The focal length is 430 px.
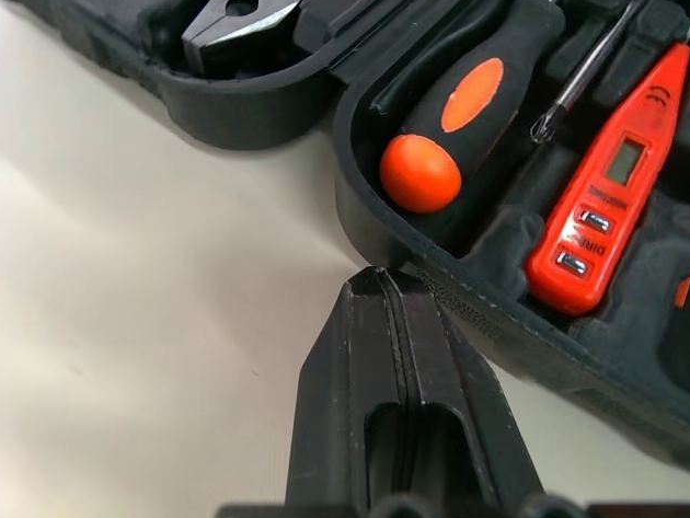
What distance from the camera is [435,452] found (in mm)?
61

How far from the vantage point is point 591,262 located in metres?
0.098

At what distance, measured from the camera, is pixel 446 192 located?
103 mm

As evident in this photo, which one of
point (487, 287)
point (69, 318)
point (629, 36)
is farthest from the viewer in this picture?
point (629, 36)

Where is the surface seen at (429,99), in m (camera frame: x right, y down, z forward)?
(0.021, -0.040, 0.109)

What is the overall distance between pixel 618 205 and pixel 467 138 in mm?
40

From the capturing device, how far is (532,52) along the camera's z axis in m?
0.120

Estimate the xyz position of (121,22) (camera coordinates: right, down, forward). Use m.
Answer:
(-0.055, -0.058, 0.106)

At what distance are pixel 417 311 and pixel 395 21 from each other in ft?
0.272

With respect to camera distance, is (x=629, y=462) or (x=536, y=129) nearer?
(x=629, y=462)

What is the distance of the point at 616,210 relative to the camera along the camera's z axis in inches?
4.06

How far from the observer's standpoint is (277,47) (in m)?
0.117

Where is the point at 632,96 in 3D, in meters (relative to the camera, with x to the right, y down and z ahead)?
(0.079, -0.045, 0.118)

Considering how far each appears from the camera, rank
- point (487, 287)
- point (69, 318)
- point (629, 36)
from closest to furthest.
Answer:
1. point (487, 287)
2. point (69, 318)
3. point (629, 36)

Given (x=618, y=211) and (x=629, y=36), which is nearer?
(x=618, y=211)

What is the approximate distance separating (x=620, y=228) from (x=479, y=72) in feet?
0.171

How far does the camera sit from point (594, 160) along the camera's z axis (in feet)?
0.356

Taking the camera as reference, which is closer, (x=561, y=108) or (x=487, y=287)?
(x=487, y=287)

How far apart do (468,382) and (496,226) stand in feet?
0.159

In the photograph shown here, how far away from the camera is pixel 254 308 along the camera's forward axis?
10.4 centimetres

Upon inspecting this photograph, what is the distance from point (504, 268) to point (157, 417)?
8.2 centimetres

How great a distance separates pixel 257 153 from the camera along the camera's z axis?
0.121 metres

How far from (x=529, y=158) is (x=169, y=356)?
0.344 ft
